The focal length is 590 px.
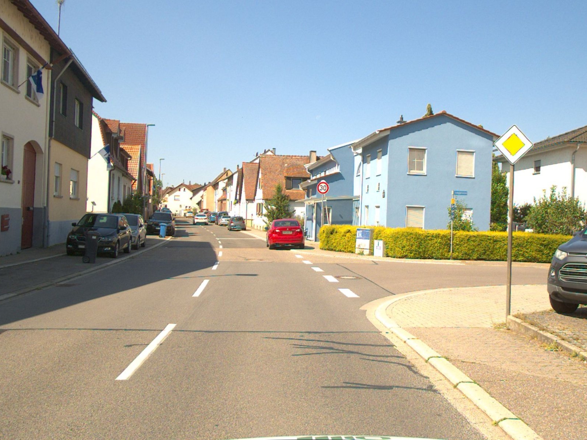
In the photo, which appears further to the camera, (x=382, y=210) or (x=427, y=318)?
(x=382, y=210)

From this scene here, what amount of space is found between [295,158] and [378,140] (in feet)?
108

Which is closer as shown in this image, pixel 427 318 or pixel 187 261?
pixel 427 318

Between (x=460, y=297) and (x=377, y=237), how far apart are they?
13.1m

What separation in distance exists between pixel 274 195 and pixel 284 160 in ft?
16.8

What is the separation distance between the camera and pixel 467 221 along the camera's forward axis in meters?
29.8

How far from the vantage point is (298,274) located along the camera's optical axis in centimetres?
1676

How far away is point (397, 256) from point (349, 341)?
1699 centimetres

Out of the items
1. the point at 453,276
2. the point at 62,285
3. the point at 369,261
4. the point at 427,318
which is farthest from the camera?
the point at 369,261

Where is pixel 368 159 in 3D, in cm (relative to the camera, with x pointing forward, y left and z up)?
(3370, -431, 329)

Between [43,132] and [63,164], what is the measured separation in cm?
370

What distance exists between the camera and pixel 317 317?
9.47m

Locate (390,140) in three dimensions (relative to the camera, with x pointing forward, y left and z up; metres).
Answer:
(29.10, -4.78, 3.74)

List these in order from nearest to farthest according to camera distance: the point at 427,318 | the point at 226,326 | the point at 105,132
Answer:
the point at 226,326 → the point at 427,318 → the point at 105,132

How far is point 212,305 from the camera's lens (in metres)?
10.5

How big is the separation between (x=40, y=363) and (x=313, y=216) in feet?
115

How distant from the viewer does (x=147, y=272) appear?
655 inches

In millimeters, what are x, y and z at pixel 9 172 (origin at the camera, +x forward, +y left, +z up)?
(18571, 8751, 1390)

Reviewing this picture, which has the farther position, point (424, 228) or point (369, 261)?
point (424, 228)

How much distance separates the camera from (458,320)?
9080 mm

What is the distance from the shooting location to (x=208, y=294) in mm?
12157

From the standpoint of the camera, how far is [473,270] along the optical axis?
763 inches

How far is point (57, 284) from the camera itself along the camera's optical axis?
13440 millimetres
